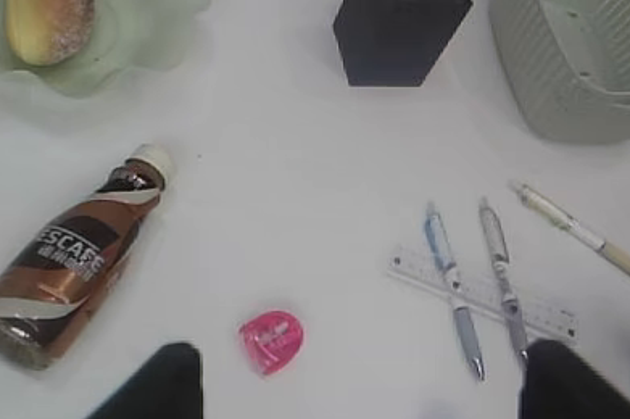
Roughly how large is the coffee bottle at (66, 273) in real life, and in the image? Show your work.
Physical size ≈ 16.5 cm
Opposite edges: (0, 352), (167, 156)
Size in pixels = √((167 - 0)² + (352 - 156)²) = 257 px
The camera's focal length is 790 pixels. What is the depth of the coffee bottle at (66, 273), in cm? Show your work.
Depth = focal length · physical size / size in pixels = 790 · 16.5 / 257 = 50.7 cm
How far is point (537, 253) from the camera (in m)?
0.665
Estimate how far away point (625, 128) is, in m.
0.715
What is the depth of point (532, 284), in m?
0.646
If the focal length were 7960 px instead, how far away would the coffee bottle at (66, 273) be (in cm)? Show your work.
Depth = focal length · physical size / size in pixels = 7960 · 16.5 / 257 = 511.1 cm
